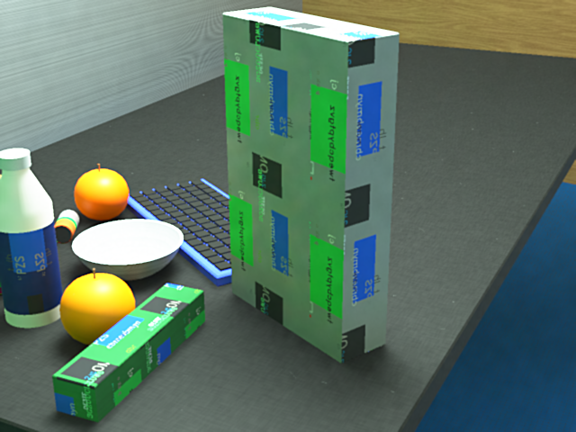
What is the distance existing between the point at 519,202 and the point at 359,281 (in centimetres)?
49.0

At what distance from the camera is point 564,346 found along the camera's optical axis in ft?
6.814

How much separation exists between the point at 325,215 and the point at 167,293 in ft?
0.653

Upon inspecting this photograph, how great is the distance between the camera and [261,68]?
2.623 feet

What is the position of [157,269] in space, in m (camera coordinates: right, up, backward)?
(-0.149, -0.061, -0.965)

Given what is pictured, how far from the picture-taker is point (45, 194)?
0.857 metres

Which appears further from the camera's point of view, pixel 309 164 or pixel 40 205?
pixel 40 205

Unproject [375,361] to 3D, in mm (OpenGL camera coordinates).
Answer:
(84, -140, -815)

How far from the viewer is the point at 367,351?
2.722 ft

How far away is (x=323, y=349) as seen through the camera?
2.720ft

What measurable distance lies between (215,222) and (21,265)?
301 millimetres

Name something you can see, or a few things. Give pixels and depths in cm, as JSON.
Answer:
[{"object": "bottle", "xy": [27, 246], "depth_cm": 84.4}]

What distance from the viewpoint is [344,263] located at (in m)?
0.771

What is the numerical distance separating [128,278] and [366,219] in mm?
322

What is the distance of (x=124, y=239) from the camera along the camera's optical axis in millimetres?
1041

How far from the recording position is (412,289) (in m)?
0.953

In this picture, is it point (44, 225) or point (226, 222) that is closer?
point (44, 225)

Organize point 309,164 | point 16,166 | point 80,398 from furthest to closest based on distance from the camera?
point 16,166, point 309,164, point 80,398
